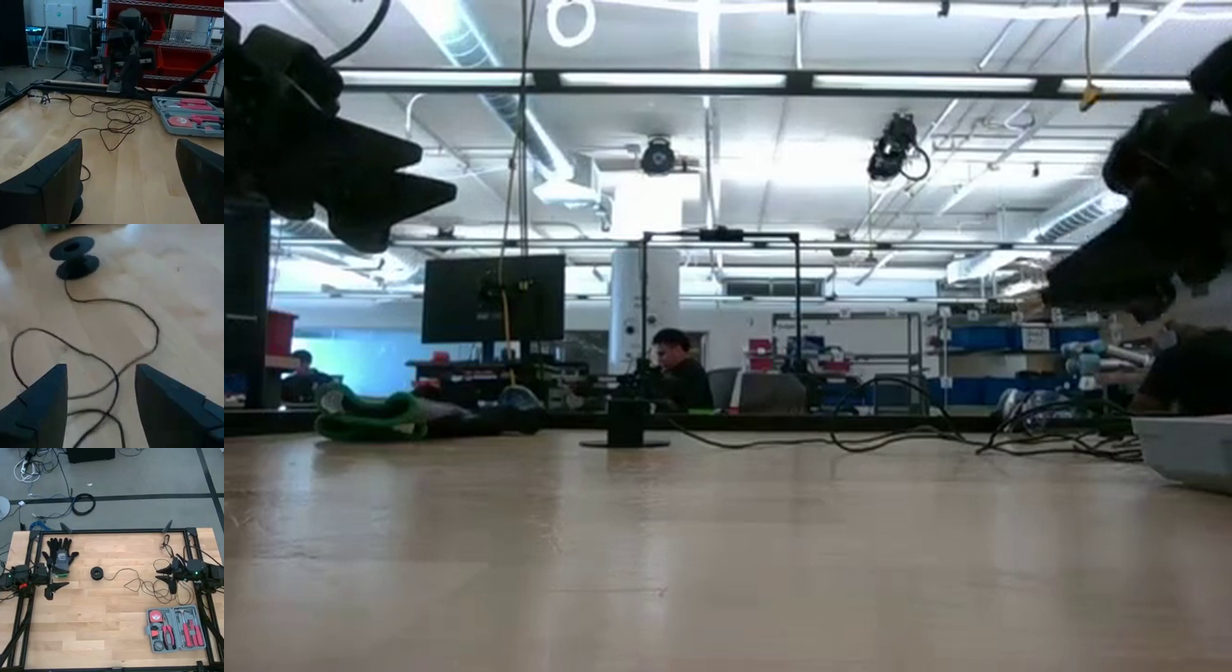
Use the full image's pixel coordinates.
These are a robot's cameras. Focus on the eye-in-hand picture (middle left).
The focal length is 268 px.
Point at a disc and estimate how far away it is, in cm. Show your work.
Pixel: (74, 255)
Edge pixels: (49, 255), (94, 240)
Size in the image = sqrt((94 - 49)^2 + (255 - 240)^2) = 47 px
Real size ≈ 6.7 cm
Distance from the camera = focal length * real size / size in the image = 268 * 6.7 / 47 = 38.2 cm
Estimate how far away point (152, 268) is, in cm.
34.7
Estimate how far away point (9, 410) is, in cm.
6.7
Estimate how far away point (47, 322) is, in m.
0.324
